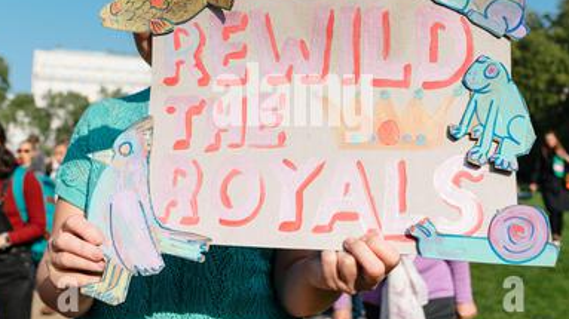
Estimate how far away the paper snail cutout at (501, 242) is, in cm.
149.2
